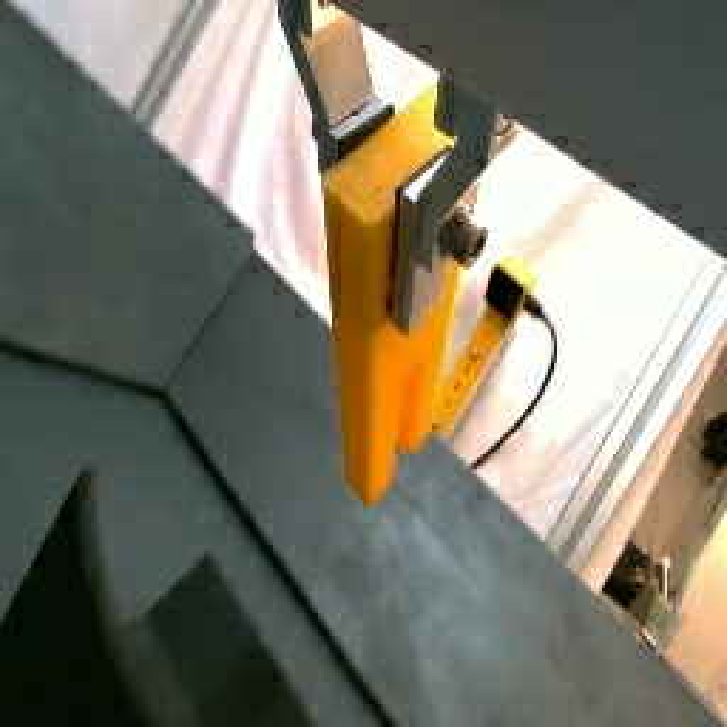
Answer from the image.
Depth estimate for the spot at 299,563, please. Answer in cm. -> roughly 37.5 centimetres
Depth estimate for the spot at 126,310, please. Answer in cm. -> roughly 41.9 centimetres
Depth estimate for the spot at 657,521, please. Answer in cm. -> roughly 400.2 centimetres
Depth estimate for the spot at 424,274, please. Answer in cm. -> roughly 13.0 centimetres
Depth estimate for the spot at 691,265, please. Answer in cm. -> roughly 50.3 centimetres
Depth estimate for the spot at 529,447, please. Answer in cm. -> roughly 53.4 centimetres
